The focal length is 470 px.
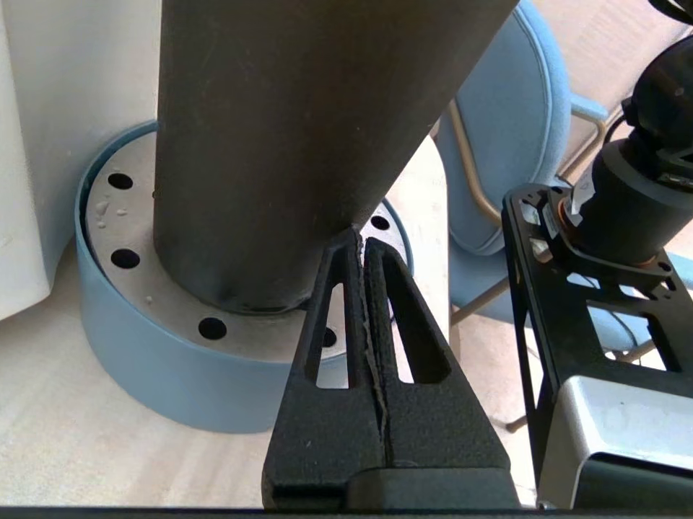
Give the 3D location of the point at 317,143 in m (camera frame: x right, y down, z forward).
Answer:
(-0.007, -0.026, 0.104)

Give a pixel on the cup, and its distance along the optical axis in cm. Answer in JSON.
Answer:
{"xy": [284, 143], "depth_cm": 10.3}

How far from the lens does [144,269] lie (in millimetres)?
148

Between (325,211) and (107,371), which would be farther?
(107,371)

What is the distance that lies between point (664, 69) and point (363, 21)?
1.157 feet

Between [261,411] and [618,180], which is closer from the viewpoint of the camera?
[261,411]

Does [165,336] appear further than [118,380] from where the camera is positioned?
No

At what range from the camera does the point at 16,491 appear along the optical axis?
13.7 centimetres

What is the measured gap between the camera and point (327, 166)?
110mm

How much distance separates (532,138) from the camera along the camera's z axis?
638 mm

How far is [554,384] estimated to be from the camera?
321 mm

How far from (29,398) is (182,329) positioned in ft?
0.226

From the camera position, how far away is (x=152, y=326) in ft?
0.446

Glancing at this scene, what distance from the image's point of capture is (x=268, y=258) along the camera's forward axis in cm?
12.9

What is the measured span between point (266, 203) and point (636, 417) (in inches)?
11.89

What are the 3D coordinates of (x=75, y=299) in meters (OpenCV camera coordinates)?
(-0.111, 0.016, 0.184)

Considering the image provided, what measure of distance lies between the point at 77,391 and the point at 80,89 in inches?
4.13

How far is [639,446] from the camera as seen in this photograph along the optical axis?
0.292 metres
